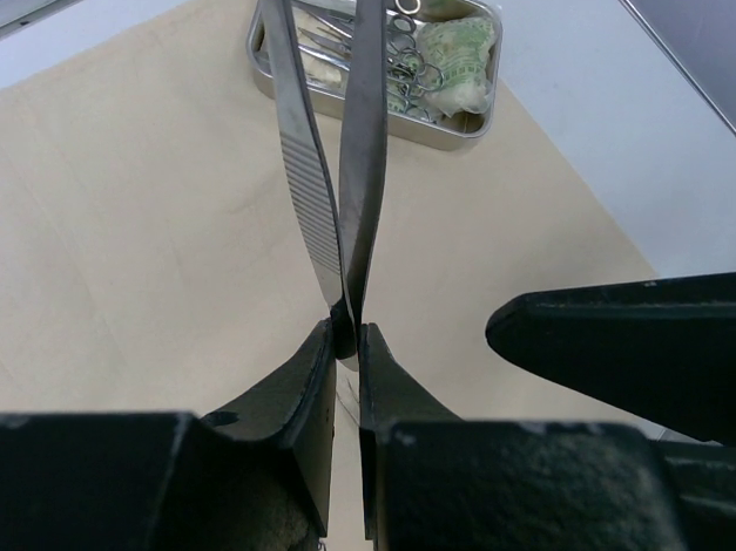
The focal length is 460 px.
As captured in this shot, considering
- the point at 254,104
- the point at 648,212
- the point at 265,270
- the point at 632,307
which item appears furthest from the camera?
the point at 648,212

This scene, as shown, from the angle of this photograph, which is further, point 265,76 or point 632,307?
point 265,76

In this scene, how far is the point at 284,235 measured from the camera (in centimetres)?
42.2

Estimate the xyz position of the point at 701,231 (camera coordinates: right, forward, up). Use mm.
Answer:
(408, 559, 54)

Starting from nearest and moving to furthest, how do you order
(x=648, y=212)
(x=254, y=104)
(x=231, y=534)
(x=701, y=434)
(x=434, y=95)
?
(x=231, y=534), (x=701, y=434), (x=254, y=104), (x=434, y=95), (x=648, y=212)

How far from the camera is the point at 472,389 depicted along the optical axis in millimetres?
440

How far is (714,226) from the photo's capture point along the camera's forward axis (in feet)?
1.860

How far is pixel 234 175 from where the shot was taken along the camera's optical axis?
1.381 feet

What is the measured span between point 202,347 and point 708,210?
610mm

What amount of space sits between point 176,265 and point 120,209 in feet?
0.220

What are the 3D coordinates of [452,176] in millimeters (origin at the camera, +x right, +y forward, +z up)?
(88, 480, 103)

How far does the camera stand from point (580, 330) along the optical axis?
0.083 m

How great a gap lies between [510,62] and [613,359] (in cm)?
53.6

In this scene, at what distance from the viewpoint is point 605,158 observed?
542 millimetres

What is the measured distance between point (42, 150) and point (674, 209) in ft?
2.185

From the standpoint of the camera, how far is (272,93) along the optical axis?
0.437 metres

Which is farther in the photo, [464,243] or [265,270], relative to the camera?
[464,243]

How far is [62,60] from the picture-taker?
40.2 cm

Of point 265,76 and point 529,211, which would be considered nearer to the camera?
point 265,76

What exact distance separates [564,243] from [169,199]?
1.310 feet

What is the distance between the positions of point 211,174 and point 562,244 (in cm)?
36.6

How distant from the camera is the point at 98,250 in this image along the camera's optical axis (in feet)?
1.243

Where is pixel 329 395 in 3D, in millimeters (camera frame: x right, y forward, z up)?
(-7, 87, -23)
